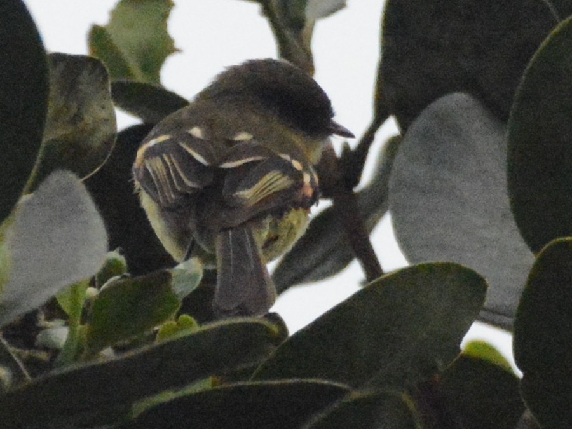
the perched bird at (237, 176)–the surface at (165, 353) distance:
9.7 inches
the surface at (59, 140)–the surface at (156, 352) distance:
2.7 inches
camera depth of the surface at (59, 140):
13.2 inches
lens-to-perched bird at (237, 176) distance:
20.7 inches
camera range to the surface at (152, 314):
11.9 inches
